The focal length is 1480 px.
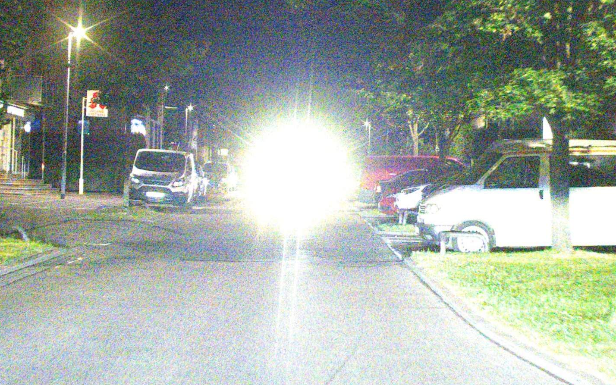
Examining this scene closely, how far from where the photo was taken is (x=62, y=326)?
1376cm

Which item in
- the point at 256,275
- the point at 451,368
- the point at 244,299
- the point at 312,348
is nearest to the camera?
the point at 451,368

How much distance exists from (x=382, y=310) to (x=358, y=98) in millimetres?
39858

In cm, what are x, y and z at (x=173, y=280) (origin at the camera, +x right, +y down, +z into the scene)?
(-179, 115, 1960)

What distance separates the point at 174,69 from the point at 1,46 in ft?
68.4

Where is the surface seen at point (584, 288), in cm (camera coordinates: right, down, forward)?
(324, 112, 1730)

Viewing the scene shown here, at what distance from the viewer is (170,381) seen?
34.4ft

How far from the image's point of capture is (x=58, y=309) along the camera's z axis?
15365 mm

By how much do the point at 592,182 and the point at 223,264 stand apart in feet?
20.4

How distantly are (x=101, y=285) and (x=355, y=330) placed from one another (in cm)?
593

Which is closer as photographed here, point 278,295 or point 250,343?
point 250,343

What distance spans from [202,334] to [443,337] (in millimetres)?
2165

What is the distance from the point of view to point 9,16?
20.5m

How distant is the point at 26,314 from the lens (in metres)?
14.8

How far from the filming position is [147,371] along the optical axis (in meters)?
10.8

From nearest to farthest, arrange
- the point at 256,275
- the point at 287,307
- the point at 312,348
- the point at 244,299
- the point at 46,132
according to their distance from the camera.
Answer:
the point at 312,348 → the point at 287,307 → the point at 244,299 → the point at 256,275 → the point at 46,132

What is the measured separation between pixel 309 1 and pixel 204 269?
482 cm

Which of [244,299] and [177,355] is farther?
[244,299]

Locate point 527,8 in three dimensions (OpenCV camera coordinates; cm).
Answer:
(311, -260, 2090)

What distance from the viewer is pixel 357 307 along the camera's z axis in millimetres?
15833

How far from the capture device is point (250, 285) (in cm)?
1891

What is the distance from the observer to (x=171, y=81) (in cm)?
4075

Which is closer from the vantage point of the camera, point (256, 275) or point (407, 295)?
point (407, 295)
